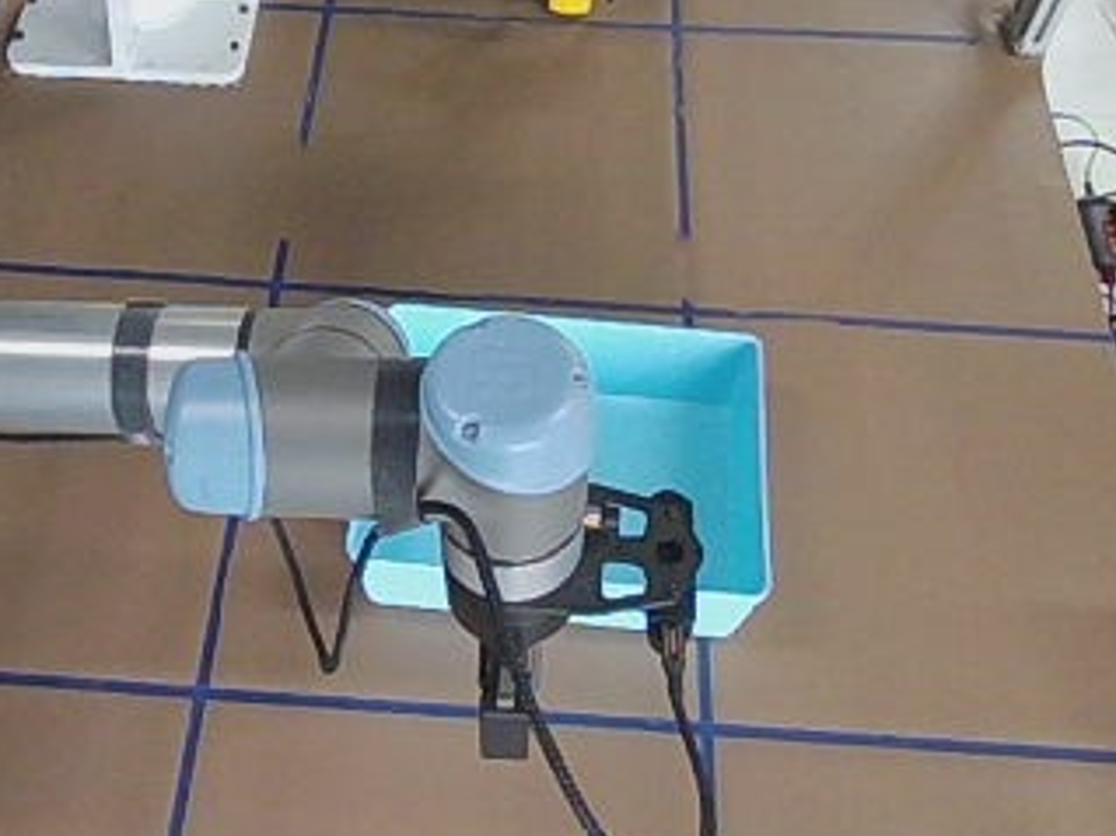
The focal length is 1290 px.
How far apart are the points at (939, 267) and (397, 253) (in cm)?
53.3
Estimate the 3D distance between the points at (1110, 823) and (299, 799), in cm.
60.9
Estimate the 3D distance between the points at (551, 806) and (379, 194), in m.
0.625
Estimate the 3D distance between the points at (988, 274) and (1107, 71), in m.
0.478
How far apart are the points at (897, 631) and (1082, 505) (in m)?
0.216
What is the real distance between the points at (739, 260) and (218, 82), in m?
0.591
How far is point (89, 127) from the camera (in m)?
1.374
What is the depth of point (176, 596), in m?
1.070
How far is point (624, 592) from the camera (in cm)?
65.7
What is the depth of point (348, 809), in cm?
97.4
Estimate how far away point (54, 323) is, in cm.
71.7
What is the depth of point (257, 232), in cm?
129.5
